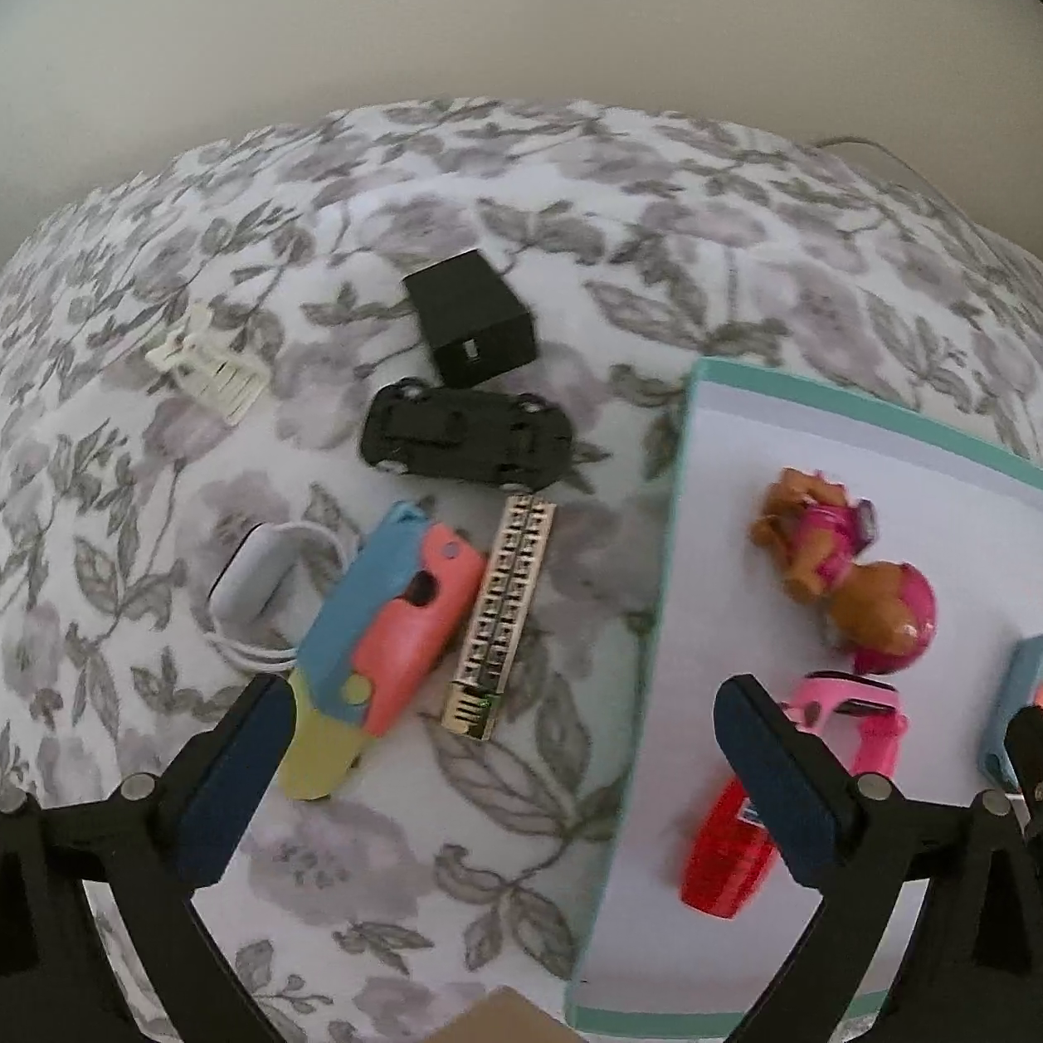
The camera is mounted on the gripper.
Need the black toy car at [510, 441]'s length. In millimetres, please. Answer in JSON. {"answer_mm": 76}
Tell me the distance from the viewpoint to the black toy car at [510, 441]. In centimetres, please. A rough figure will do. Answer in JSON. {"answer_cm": 17}
